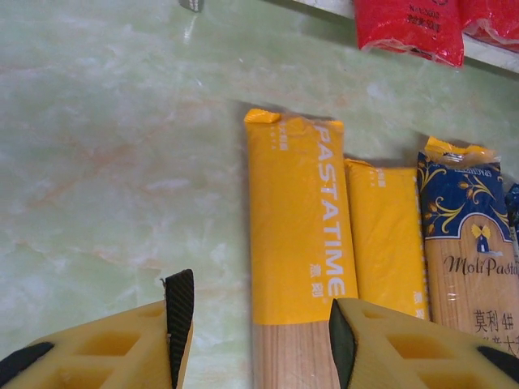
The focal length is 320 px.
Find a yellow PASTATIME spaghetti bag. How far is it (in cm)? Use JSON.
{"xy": [384, 208], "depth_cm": 25.6}
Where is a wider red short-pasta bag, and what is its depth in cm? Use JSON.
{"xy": [418, 27], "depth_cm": 21.9}
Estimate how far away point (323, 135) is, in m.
0.253
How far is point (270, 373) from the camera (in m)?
0.205
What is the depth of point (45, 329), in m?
0.191
